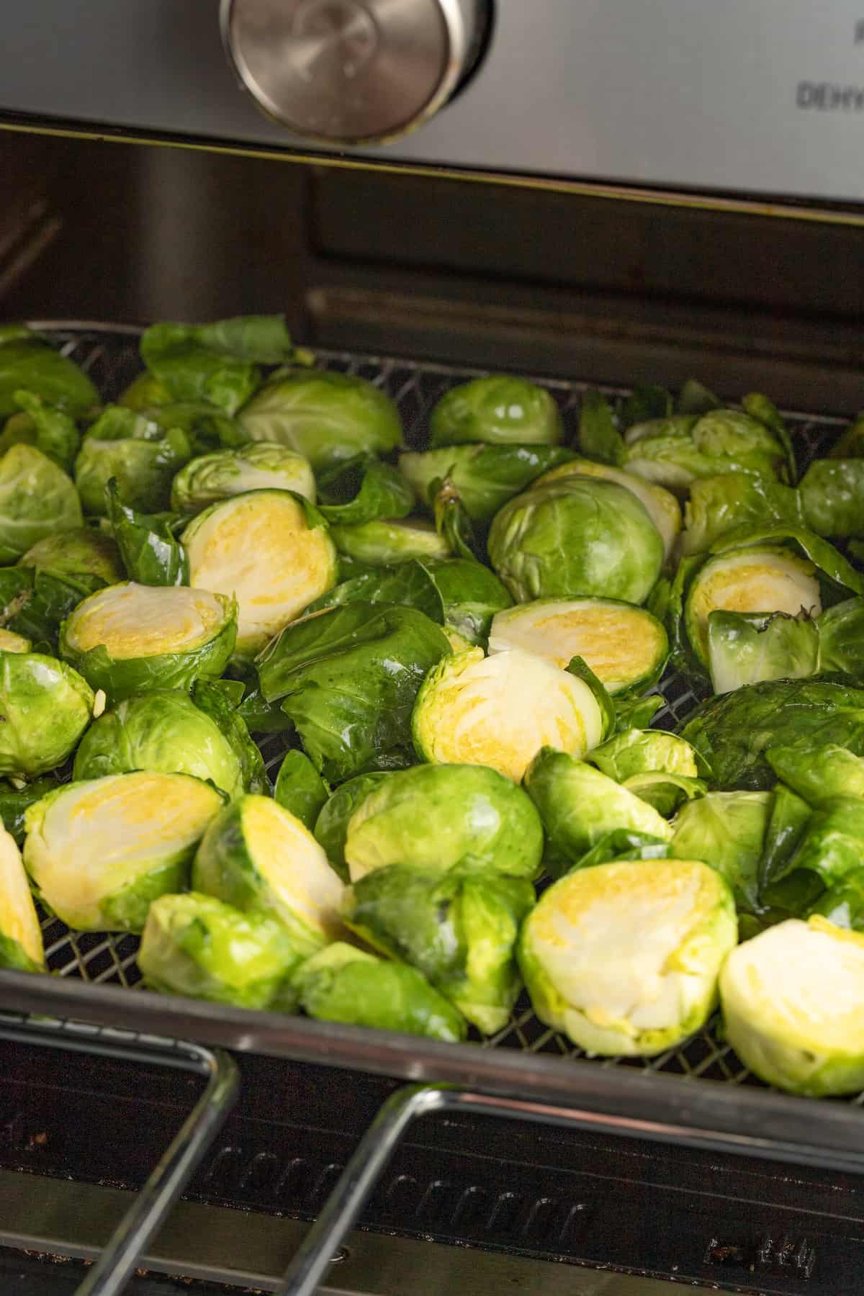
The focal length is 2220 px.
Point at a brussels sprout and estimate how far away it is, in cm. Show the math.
Pixel: (628, 954)
Endpoints: (533, 1004), (729, 897)
Size in pixels = √((729 − 533)² + (1004 − 897)²) = 223 px
Actual size ≈ 3.7 cm
Distance = focal length × actual size / size in pixels = 2220 × 3.7 / 223 = 36.8 cm
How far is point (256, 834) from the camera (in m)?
0.382
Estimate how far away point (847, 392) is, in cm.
52.2
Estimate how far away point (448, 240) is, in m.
0.546
